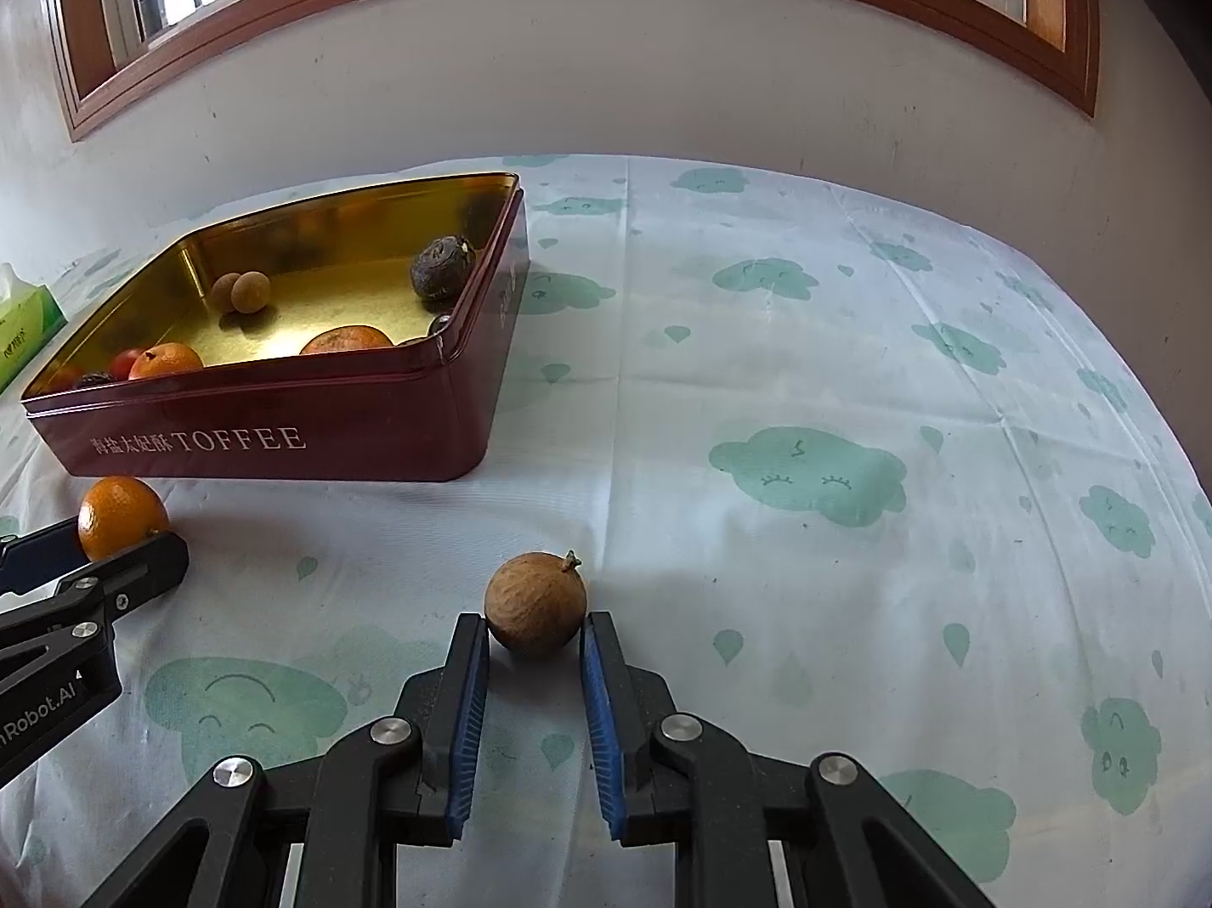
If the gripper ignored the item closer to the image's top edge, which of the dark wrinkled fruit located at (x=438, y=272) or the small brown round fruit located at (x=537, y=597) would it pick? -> The small brown round fruit
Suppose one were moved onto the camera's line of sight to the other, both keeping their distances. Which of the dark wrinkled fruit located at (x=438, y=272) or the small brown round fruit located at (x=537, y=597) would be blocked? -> The dark wrinkled fruit
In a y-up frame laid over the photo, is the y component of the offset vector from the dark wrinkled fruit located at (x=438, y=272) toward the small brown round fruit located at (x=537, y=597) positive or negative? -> Negative
